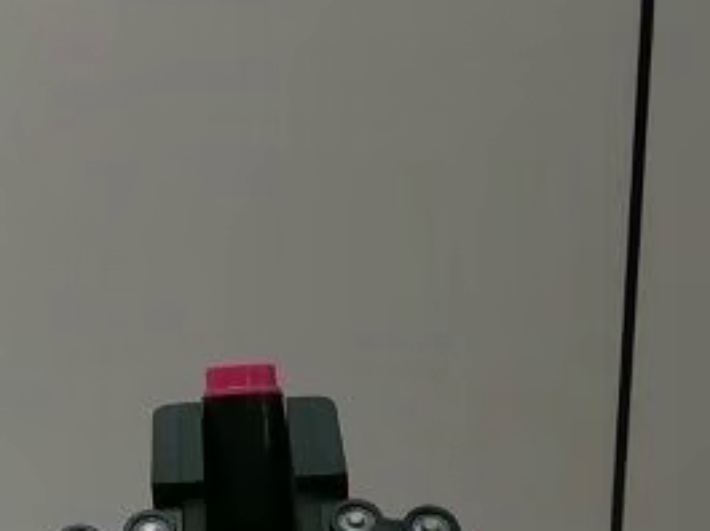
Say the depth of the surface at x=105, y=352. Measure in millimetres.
393 mm
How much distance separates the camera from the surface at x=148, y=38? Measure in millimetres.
348 mm
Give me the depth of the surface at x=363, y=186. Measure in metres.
0.363 m
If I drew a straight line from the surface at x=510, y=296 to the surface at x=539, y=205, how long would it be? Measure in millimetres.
34 mm
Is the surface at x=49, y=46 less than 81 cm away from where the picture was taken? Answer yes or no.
yes
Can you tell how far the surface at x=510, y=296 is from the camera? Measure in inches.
14.7 in
